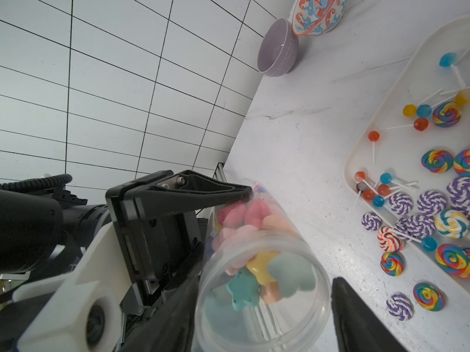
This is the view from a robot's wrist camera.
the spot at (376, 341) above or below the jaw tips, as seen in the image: below
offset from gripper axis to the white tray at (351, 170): right by 13.2 cm and down by 4.3 cm
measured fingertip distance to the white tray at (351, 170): 25.8 cm
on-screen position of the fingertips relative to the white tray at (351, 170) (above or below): below
